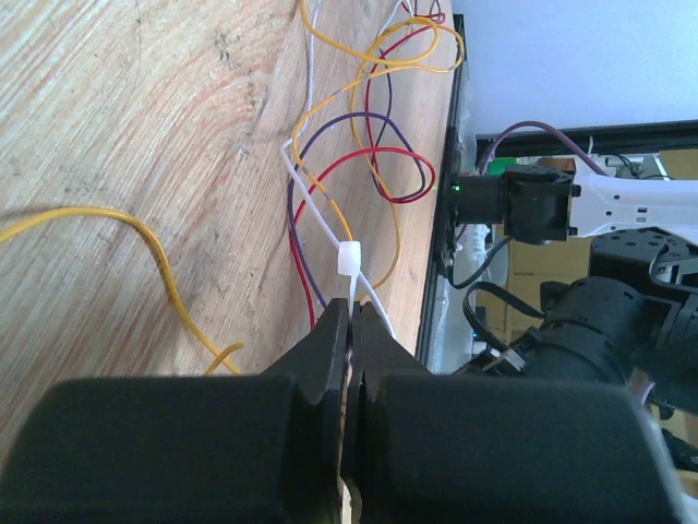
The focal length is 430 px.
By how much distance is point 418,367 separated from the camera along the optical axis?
8.7cm

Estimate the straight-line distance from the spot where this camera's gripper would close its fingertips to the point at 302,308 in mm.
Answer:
61

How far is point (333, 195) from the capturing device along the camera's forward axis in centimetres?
23.8

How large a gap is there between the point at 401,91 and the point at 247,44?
0.224 meters

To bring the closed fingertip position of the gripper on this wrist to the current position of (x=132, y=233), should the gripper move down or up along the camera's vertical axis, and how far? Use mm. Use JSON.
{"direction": "up", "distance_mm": 26}

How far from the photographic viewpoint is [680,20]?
2.026 ft

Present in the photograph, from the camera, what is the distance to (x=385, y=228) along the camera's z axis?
1.084 ft

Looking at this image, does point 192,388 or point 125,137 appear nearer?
point 192,388

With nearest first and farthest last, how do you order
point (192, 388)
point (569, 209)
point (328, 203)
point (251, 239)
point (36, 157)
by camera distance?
1. point (192, 388)
2. point (36, 157)
3. point (251, 239)
4. point (328, 203)
5. point (569, 209)

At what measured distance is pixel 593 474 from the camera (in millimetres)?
30

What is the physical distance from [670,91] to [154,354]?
90.4 centimetres

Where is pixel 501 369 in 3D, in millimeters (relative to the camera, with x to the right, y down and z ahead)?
(76, 53, 214)

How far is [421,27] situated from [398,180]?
173 mm

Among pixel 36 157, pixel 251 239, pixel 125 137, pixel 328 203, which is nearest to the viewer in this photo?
pixel 36 157

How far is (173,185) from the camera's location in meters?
0.129

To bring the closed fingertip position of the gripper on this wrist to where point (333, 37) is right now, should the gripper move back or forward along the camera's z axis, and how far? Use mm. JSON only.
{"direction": "forward", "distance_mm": 79}

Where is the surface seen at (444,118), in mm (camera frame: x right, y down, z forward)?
(124, -188, 555)

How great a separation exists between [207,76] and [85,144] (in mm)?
53

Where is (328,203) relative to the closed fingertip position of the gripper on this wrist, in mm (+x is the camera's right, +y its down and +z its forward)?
(-5, -50, 81)

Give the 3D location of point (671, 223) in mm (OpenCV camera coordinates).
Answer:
(320, -40, 420)

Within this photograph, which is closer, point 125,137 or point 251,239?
point 125,137

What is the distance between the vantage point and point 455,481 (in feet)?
0.097

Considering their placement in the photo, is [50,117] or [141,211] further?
[141,211]

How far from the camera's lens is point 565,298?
27.8 centimetres

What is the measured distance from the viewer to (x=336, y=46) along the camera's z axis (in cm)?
21.6

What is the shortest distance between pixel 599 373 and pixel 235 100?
22.5cm

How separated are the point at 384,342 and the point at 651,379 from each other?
215 mm
